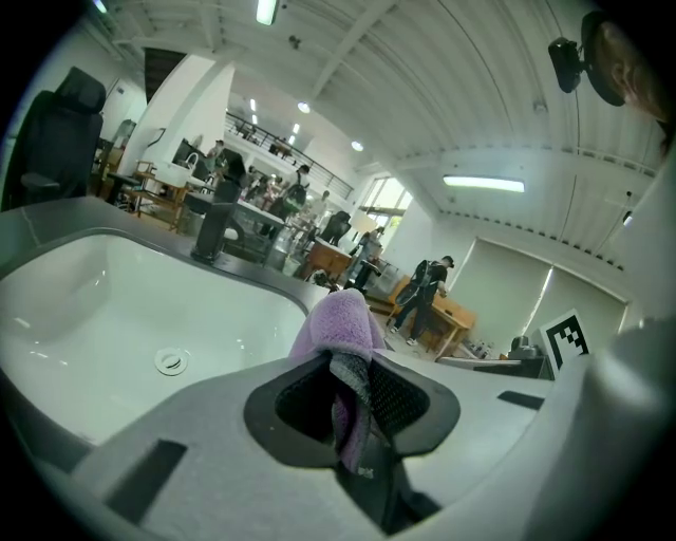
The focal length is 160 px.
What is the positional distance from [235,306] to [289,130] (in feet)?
28.611

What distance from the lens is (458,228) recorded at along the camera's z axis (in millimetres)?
3418

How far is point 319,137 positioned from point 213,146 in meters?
4.871

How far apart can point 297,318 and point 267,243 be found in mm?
2378

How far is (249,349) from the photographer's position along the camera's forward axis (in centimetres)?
17.7

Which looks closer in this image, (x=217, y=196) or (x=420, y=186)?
(x=217, y=196)

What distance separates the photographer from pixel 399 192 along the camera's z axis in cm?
527.5

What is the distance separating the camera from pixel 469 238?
3.188m

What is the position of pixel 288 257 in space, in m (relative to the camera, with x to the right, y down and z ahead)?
(-0.898, -0.221, 2.526)

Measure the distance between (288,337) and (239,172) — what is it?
305 millimetres

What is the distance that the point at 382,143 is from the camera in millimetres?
2471

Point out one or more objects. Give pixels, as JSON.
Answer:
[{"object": "cloth", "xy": [341, 330]}]

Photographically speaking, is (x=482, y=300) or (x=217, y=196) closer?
(x=217, y=196)

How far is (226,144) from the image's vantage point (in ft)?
15.088

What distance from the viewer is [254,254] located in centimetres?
227.6

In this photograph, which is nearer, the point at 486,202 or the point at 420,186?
the point at 486,202

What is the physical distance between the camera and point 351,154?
6.694 m

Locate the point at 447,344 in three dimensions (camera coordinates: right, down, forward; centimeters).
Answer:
(175.4, 126.3, 231.0)
